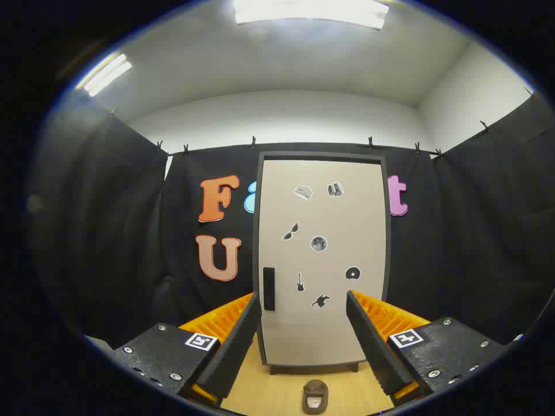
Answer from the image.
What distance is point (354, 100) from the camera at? about 172.6 cm
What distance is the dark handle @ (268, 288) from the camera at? about 43.3 cm
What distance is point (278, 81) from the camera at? about 172.1 cm
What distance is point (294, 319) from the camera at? about 41.8 cm
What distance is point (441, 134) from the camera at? about 125.0 cm
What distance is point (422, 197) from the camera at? about 89.9 cm
